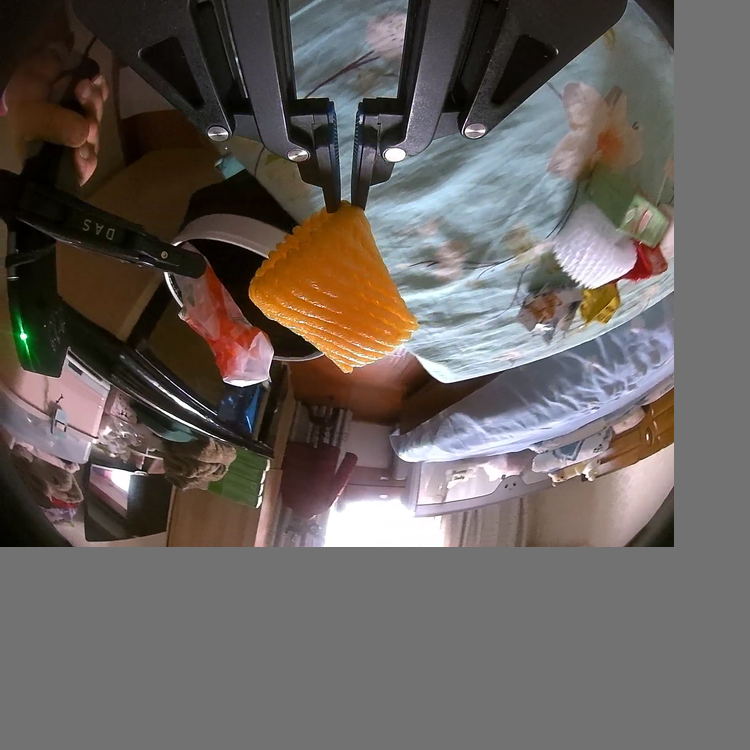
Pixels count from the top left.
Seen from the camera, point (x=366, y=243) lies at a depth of 4.2 in.
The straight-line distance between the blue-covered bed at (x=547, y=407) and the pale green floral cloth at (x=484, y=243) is 25.1 in.
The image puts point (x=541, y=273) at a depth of 7.9 in.
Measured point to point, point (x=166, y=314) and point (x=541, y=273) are 18.8 in apart.
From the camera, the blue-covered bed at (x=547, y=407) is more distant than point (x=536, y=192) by 12.6 in.
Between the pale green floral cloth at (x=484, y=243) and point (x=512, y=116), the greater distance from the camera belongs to the pale green floral cloth at (x=484, y=243).
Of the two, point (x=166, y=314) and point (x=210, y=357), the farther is point (x=210, y=357).
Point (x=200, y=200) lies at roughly 8.4 in from the camera.
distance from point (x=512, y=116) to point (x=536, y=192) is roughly 2.4 in
